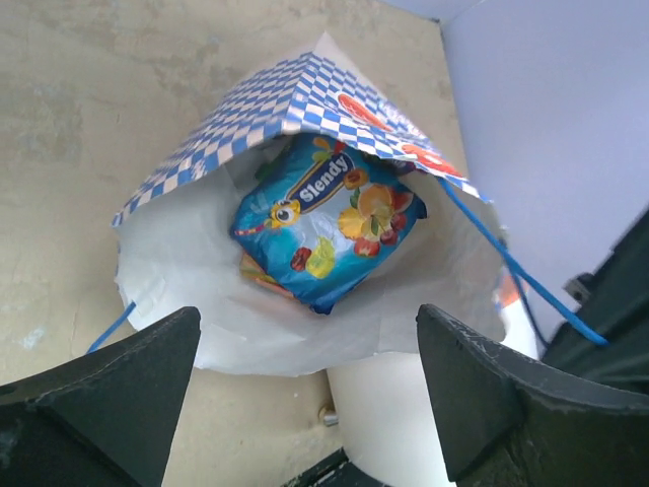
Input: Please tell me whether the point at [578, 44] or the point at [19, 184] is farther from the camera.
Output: point at [578, 44]
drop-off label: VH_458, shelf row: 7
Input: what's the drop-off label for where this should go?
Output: the drop-off label is VH_458.
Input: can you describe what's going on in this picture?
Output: a paper bag with a blue and white checked pattern and blue string handles is seen from above, with a shiny blue slendy packet inside. dark gripper fingers reach in from the bottom corners. behind the bag there's a worn beige surface and a pale wall or panel on the right.
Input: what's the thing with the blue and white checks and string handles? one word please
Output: bag
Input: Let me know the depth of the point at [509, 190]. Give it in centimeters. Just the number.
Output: 83.3
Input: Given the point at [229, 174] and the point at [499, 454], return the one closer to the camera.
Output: point at [499, 454]
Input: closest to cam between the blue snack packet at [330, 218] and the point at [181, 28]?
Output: blue snack packet at [330, 218]
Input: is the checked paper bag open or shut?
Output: it's open, so you can see inside it.
